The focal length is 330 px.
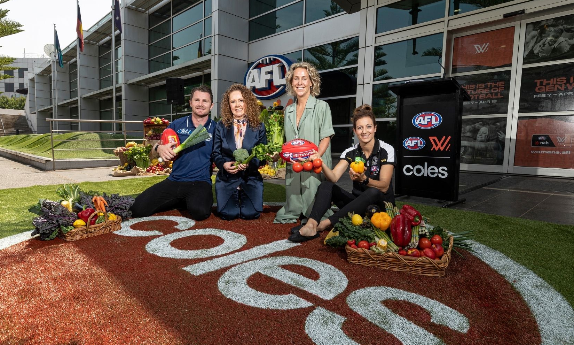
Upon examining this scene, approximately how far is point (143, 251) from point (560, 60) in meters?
9.27

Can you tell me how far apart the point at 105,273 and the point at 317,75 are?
2.94 m

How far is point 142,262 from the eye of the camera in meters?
2.59

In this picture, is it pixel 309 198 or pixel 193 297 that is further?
pixel 309 198

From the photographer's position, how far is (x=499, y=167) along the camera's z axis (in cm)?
830

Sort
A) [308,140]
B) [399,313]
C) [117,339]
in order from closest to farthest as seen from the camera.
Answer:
[117,339] → [399,313] → [308,140]

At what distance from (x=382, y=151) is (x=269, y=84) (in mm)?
10659

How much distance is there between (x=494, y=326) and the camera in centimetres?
178

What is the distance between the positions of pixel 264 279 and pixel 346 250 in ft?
2.42

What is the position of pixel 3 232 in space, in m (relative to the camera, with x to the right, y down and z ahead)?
(-3.03, 0.64, 3.39)

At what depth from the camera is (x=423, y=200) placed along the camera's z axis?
18.2 feet

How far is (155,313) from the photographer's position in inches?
72.2

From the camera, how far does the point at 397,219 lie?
264 cm

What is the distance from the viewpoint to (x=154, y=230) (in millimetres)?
3502

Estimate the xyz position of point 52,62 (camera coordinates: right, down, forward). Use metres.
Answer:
(-23.77, -11.06, 32.59)

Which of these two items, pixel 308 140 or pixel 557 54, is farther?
pixel 557 54

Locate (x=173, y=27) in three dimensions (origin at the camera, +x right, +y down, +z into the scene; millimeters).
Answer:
(-6588, -8408, 18903)

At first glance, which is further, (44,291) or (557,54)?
(557,54)

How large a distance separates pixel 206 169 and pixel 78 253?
1887 millimetres

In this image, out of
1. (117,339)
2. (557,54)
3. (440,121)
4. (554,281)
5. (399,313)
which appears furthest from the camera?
(557,54)

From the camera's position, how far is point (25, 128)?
42225mm

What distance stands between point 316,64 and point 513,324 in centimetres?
1209

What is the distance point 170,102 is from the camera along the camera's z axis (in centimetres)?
1241
